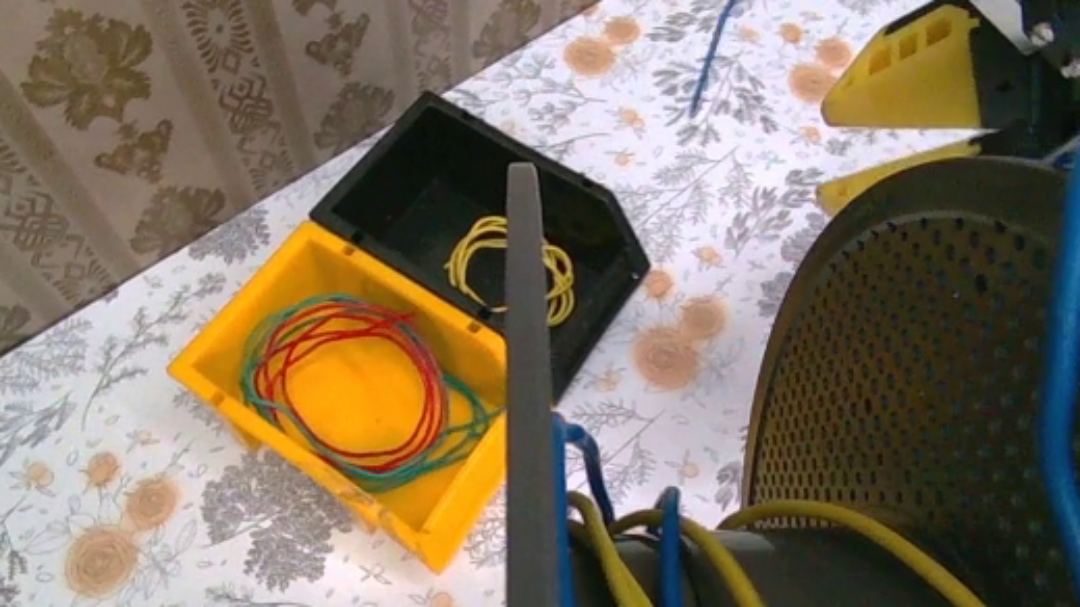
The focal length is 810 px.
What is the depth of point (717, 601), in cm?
11.7
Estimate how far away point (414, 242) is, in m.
0.564
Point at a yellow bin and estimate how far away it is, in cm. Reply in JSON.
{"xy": [362, 391], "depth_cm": 51.4}
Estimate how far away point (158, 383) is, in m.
0.513
